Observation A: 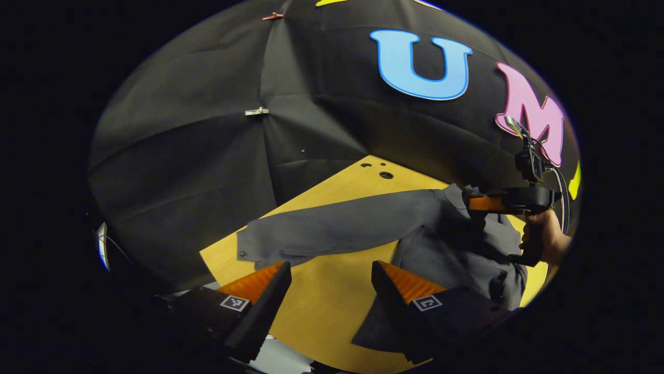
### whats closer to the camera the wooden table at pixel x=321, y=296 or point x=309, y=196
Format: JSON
{"result": "wooden table at pixel x=321, y=296"}

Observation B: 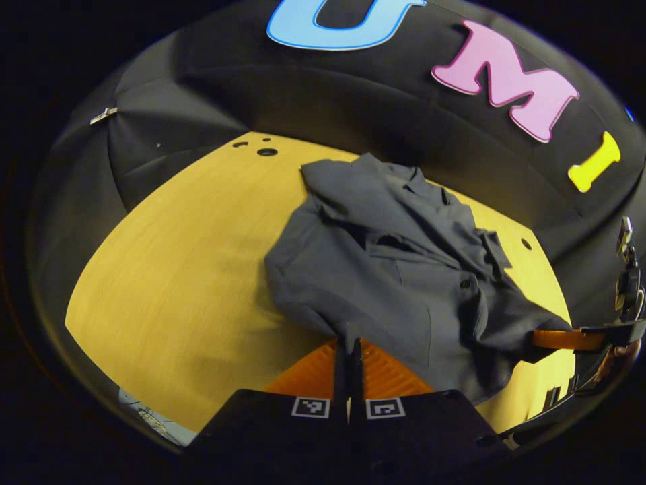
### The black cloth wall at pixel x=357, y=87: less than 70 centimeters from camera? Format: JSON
{"result": true}

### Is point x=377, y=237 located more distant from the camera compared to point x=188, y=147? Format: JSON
{"result": false}

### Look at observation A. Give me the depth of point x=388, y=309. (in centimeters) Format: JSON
{"result_cm": 8.2}

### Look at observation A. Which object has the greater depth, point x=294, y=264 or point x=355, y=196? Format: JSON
{"result": "point x=355, y=196"}

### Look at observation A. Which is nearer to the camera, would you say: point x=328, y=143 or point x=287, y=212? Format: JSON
{"result": "point x=287, y=212"}

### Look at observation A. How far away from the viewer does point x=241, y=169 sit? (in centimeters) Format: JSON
{"result_cm": 64.0}

